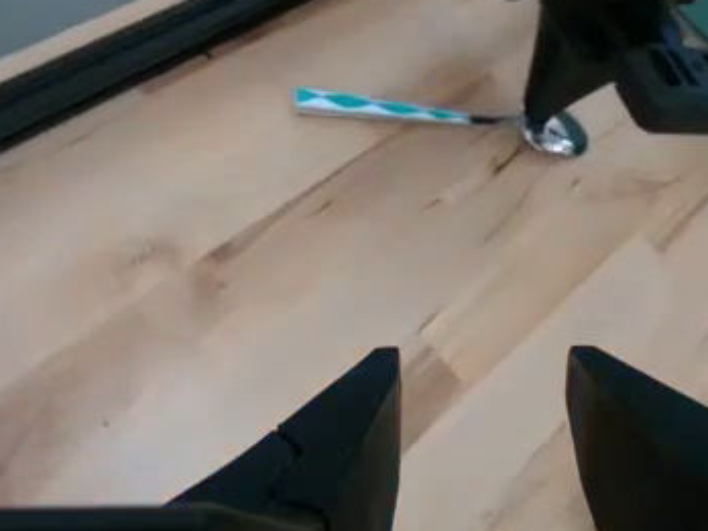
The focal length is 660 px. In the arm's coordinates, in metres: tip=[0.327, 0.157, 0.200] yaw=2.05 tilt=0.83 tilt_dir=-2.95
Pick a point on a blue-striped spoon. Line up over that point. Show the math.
Blue-striped spoon: at (416, 108)
Spot straight below the gripper: (311, 497)
Gap right in the image ≈ 0.044 m
Gap up in the image ≈ 0.211 m
Image right, in the arm's axes = (cos(yaw), sin(yaw)) = (cos(2.05), sin(2.05)) = (-0.461, 0.887)
Image up, in the arm's axes = (-sin(yaw), cos(yaw)) = (-0.887, -0.461)
Move = gap right × image right + gap up × image up = 0.044 × (-0.461, 0.887) + 0.211 × (-0.887, -0.461) = (-0.207, -0.058) m
Goal = tip + move = (0.327, 0.157) + (-0.207, -0.058) = (0.120, 0.099) m
Length of the move = √((-0.207)² + (-0.058)²) = 0.215 m
Already lined up (within 0.02 m)? 0.215 ≥ 0.02, so no
